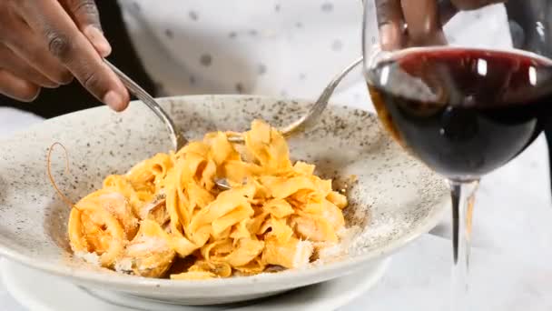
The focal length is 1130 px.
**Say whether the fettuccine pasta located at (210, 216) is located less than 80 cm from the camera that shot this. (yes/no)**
yes

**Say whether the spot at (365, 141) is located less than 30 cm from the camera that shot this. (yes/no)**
no

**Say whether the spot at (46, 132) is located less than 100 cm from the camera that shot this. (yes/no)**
yes

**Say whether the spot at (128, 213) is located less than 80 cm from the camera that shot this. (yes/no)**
yes

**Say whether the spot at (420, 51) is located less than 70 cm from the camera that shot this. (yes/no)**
yes

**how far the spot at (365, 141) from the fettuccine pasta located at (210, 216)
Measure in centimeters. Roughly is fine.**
about 13 cm

